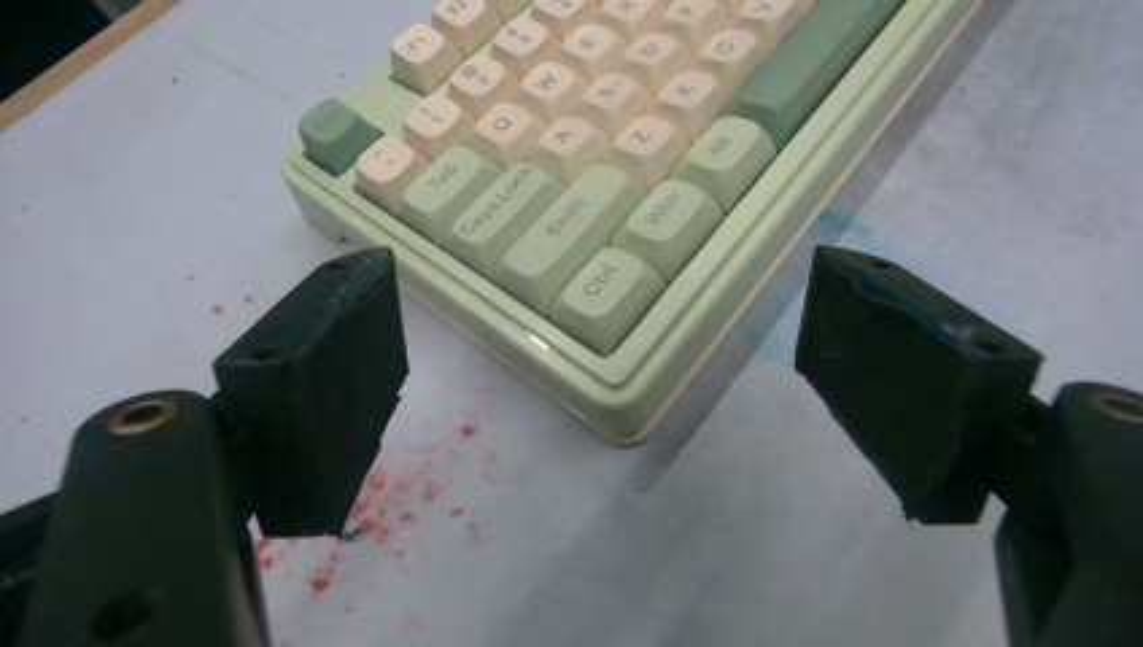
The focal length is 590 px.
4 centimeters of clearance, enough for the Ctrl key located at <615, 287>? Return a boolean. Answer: True
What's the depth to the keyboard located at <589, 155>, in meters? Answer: About 0.153 meters
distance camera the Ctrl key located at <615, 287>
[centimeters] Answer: About 12.9 centimeters
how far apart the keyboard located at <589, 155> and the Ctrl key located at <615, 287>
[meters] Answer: About 0.044 meters
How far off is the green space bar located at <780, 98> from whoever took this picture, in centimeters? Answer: About 14.5 centimeters
